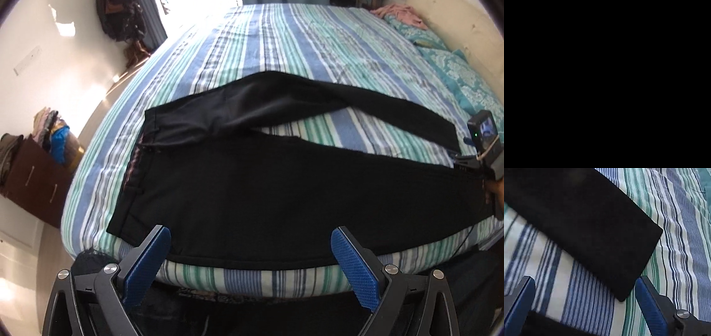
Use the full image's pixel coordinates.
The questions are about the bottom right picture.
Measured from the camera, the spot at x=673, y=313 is 0.08 m away.
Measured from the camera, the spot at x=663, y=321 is 0.08 m away.
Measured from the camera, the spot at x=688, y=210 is 0.40 m away.
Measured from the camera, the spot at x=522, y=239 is 0.18 m away.
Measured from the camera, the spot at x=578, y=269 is 0.20 m away.
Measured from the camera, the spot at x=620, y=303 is 0.21 m away.
